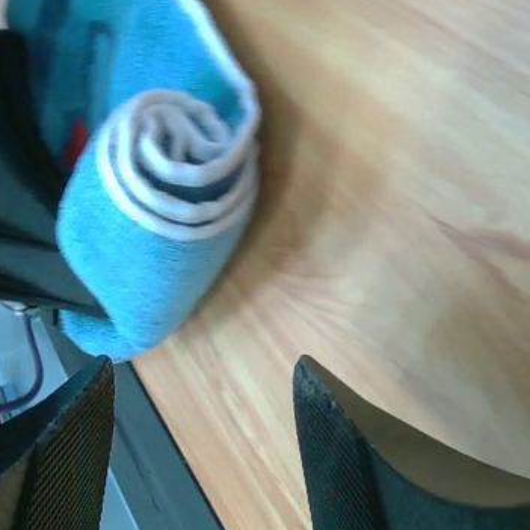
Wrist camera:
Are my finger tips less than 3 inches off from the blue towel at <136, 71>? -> Nope.
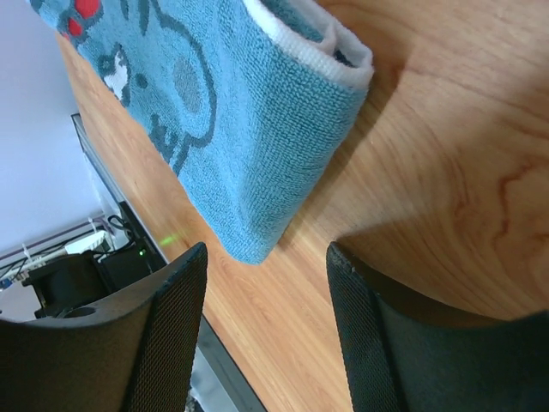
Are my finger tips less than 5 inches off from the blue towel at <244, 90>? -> Yep.
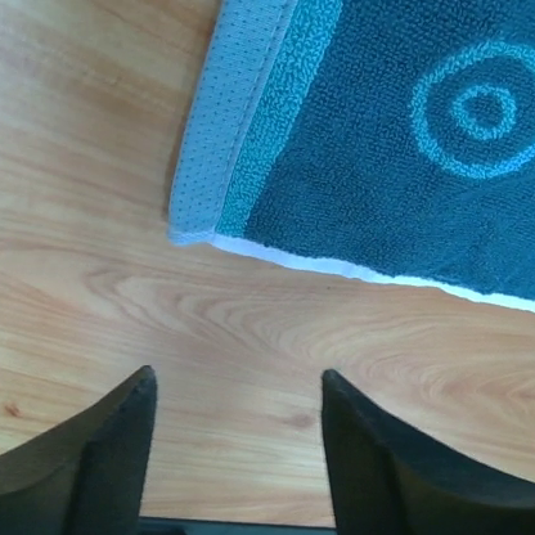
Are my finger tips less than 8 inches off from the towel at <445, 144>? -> Yep.
